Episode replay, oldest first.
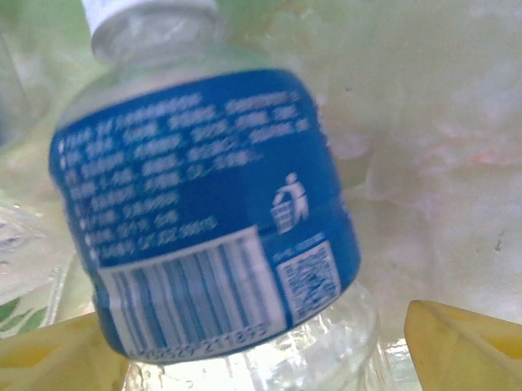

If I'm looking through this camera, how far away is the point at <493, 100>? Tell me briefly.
Approximately 10.2 centimetres.

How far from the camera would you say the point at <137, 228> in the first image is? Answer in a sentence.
It's roughly 5.8 centimetres from the lens.

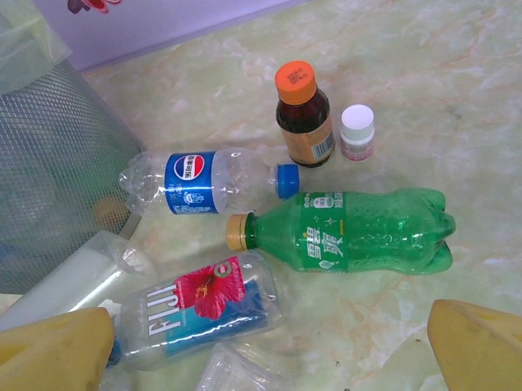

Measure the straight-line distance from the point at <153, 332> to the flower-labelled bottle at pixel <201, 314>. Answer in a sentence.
I get 3.6 centimetres.

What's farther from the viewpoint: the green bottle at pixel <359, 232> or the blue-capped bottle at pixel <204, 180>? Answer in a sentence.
The blue-capped bottle lies farther out.

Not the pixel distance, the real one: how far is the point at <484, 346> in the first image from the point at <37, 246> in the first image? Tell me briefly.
Looks like 14.5 centimetres.

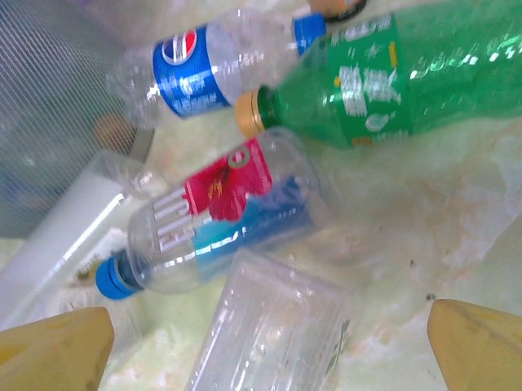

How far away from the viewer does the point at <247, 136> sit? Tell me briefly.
Around 19.3 centimetres.

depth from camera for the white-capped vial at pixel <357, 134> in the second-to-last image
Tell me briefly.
Depth: 26.0 centimetres.

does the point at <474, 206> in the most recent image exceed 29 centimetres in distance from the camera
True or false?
False.

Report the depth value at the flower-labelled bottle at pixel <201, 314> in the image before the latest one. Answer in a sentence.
The flower-labelled bottle at pixel <201, 314> in the image before the latest one sits about 22.0 centimetres away.

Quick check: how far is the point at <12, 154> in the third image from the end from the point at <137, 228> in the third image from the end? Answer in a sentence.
That's roughly 9.8 centimetres.

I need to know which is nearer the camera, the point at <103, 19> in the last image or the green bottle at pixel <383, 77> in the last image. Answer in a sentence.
I'd say the green bottle at pixel <383, 77> in the last image.

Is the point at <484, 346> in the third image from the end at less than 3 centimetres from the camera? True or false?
False.

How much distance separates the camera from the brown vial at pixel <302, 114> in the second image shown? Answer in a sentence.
It's roughly 24.2 centimetres from the lens.

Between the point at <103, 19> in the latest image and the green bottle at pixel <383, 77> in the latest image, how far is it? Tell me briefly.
~38.3 centimetres

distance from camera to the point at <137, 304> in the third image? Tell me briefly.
About 24.4 centimetres.

